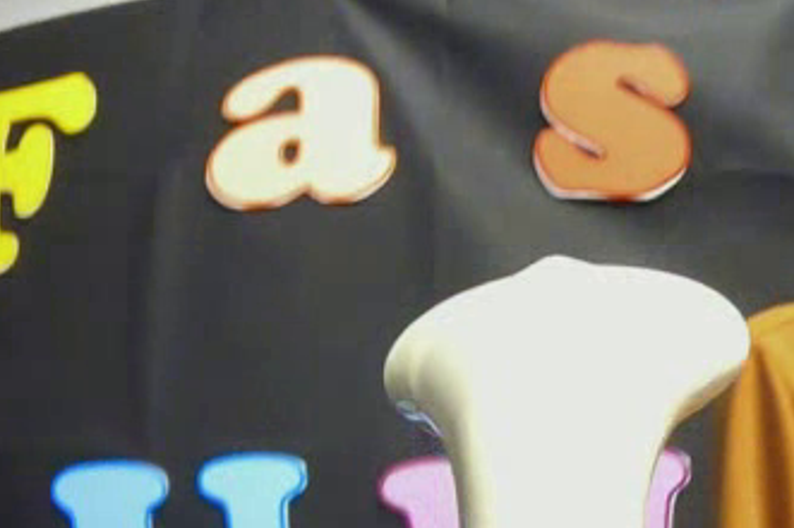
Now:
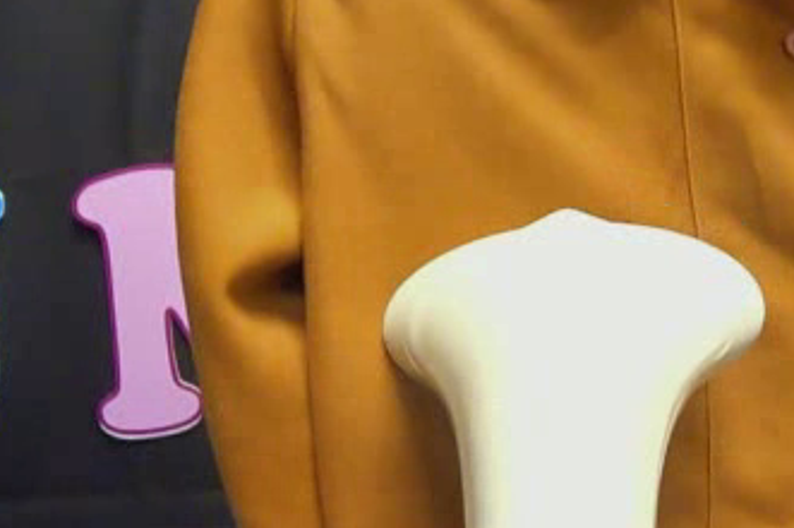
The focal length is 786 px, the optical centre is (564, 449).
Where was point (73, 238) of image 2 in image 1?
[378, 518]
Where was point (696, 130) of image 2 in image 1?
out of view
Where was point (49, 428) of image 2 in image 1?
out of view
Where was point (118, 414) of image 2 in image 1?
out of view
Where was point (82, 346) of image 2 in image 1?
out of view
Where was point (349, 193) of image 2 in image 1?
out of view
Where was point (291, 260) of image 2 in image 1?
out of view
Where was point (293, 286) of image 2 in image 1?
out of view
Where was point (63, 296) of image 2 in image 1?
out of view
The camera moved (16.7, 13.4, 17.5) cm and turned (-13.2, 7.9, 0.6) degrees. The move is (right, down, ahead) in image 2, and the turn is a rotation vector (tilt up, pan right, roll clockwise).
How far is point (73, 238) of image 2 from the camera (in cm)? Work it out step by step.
In image 1: (378, 518)
Lens distortion: too large to triangulate
Depth ~ 66.6 cm
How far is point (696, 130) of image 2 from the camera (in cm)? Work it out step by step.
In image 1: out of view, so can't triangulate
Depth ~ 25.2 cm
